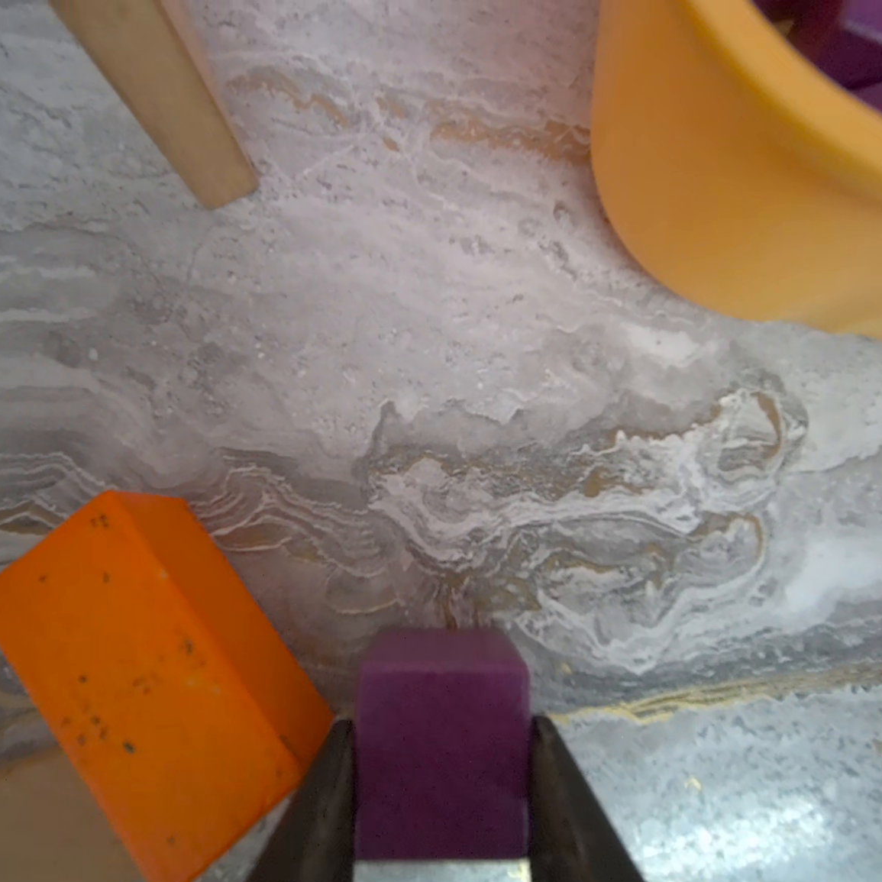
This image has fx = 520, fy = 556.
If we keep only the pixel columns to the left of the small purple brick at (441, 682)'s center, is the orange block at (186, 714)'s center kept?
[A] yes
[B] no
[A] yes
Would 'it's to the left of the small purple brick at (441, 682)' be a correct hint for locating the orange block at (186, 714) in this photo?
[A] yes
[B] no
[A] yes
